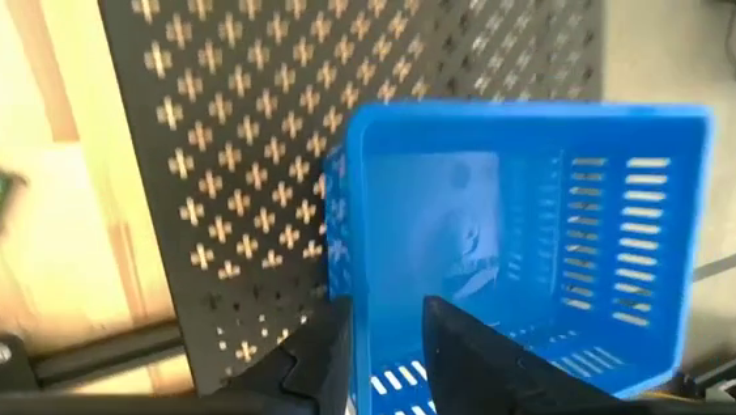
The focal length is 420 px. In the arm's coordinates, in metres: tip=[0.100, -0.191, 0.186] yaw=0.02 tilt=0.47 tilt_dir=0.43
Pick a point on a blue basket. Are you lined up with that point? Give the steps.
Blue basket: pixel (513, 208)
Going straight down, the gripper lands at: (315, 260)
Gap right in the image ≈ 0.104 m
Gap up in the image ≈ 0.015 m
Image right, in the arm's axes = (cos(yaw), sin(yaw)) = (cos(0.02), sin(0.02)) = (1.000, 0.020)
Image up, in the arm's axes = (-sin(yaw), cos(yaw)) = (-0.020, 1.000)
Move = gap right × image right + gap up × image up = 0.104 × (1.000, 0.020) + 0.015 × (-0.020, 1.000) = (0.104, 0.017) m
Target = tip + move = (0.100, -0.191) + (0.104, 0.017) = (0.204, -0.174) m
Distance to move = √(0.104² + 0.017²) = 0.105 m
Lined up (within 0.02 m)? 0.105 ≥ 0.02, so no
